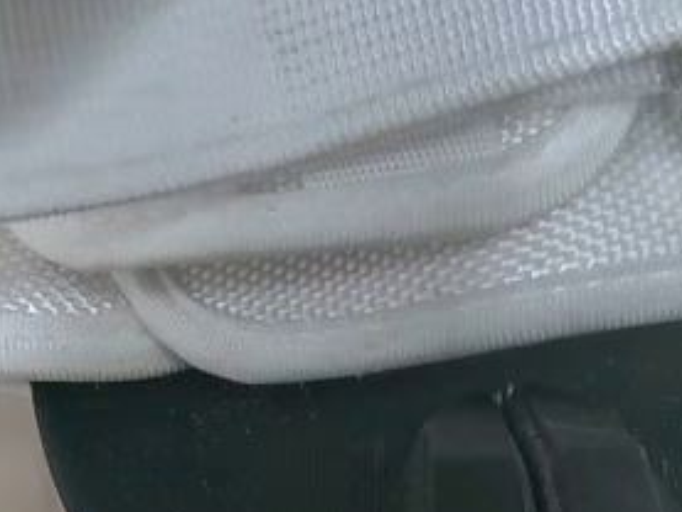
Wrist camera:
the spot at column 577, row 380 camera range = 9.4 cm.
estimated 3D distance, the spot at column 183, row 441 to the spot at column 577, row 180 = 5.0 cm.
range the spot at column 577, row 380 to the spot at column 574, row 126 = 2.5 cm.
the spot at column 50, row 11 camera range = 9.7 cm.
